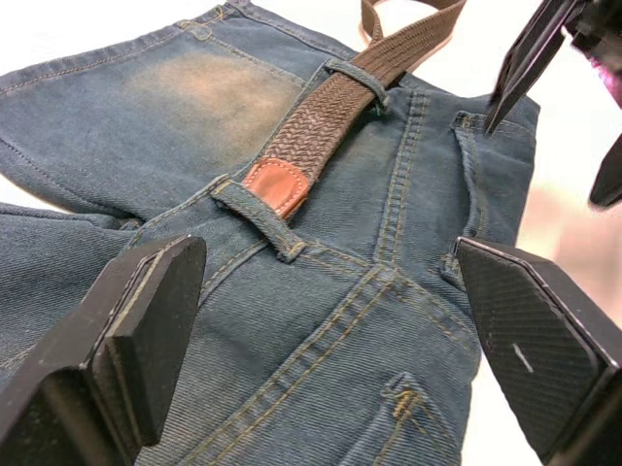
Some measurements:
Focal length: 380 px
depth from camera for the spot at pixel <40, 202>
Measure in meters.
~0.228 meters
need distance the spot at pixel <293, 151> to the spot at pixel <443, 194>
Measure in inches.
~4.1 inches
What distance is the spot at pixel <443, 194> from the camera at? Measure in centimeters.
~25.5 centimeters
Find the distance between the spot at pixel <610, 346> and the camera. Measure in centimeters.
~5.8 centimeters
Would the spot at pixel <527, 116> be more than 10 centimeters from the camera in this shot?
Yep
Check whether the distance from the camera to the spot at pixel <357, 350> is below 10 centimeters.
Nope
